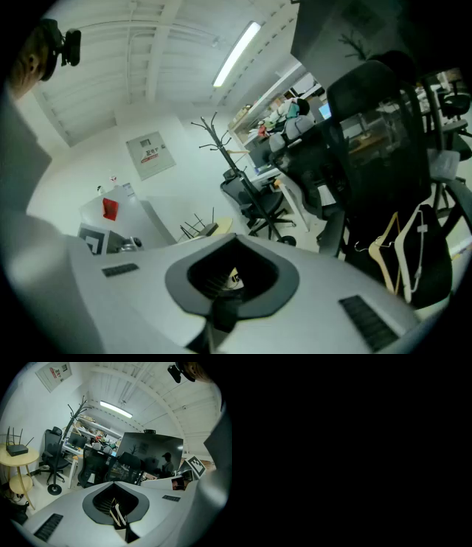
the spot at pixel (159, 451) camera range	0.73 m
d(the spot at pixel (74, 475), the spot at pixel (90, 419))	1.98 m
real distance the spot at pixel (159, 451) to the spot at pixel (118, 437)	1.87 m
